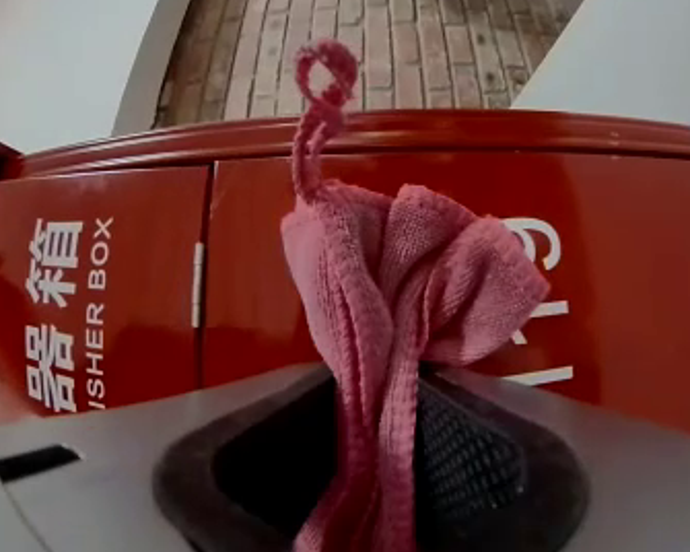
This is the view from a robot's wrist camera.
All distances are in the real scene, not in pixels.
Straight-line distance, point column 408, row 248 to point column 464, row 435? Roughly is fine. 6 centimeters.
Work out how far the pink cloth at column 384, row 289 is from point column 460, row 120. Roughly is fine. 9 centimeters.
Estimate the camera's range to the pink cloth at column 384, row 289. Roughly is fine. 10 centimeters.
Estimate depth: point column 518, row 15. Roughly is fine. 51 centimeters.
Which is nearer to the camera, would you say: point column 460, row 120 or point column 289, row 62? Point column 460, row 120.
Give me the range from the camera to point column 464, row 435. Roughly is fine. 8 centimeters.
